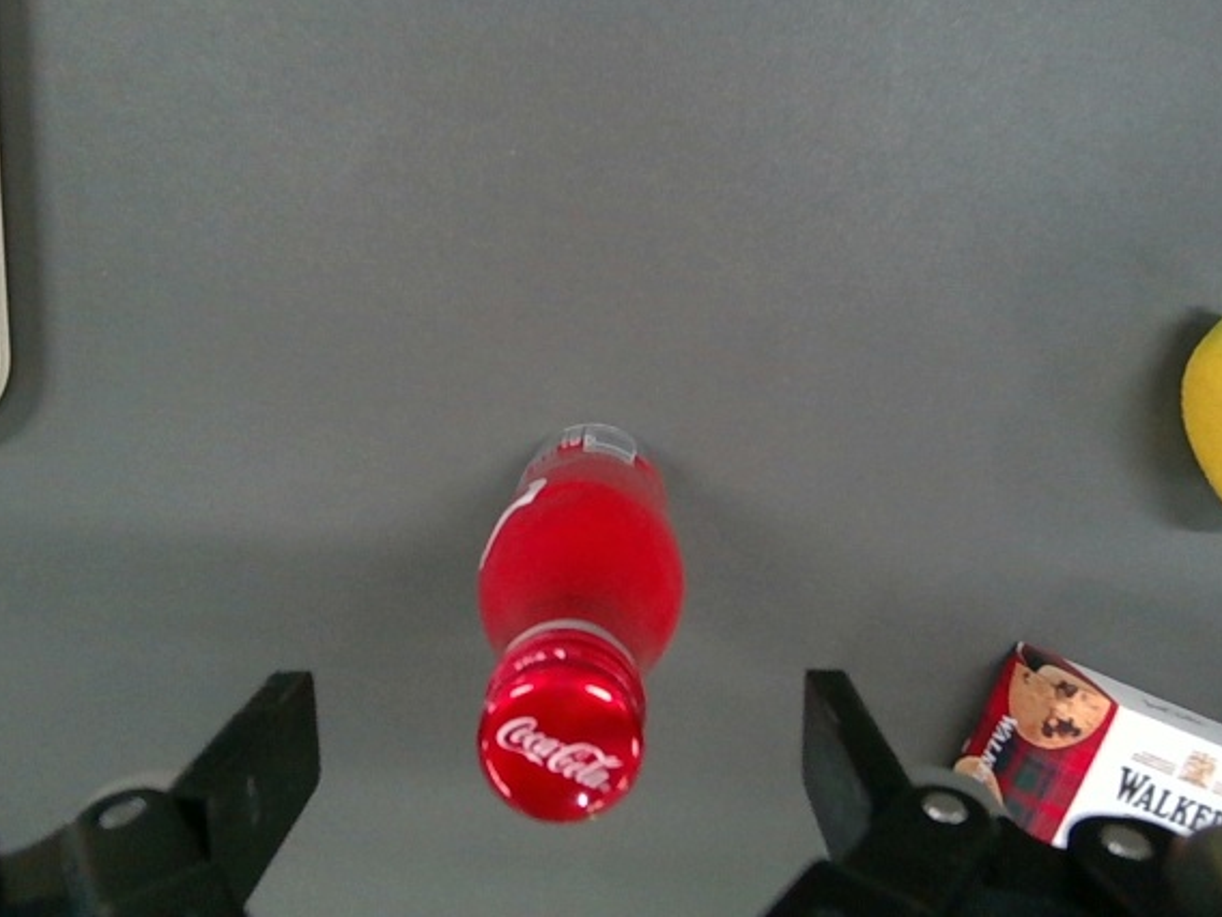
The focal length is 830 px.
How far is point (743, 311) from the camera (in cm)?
31.0
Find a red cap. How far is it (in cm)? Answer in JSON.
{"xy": [566, 702], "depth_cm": 14.3}
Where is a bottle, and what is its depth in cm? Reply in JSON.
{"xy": [581, 577], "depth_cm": 18.2}
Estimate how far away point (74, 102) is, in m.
0.296
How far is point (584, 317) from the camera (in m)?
0.309
